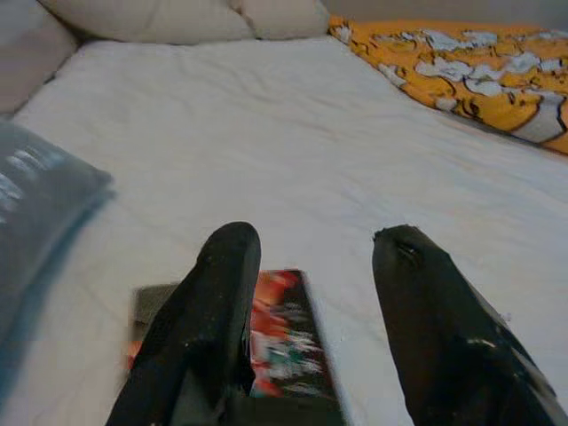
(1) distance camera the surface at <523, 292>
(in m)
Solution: That's 0.356m.
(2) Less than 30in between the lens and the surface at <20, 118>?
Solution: yes
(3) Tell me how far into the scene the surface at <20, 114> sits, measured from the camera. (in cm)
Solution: 60.3cm from the camera.
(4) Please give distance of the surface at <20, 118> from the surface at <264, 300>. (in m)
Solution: Approximately 0.556m.
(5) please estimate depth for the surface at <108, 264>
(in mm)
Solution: Depth: 348mm.
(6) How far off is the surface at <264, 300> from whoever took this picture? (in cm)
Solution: Depth: 30.6cm.
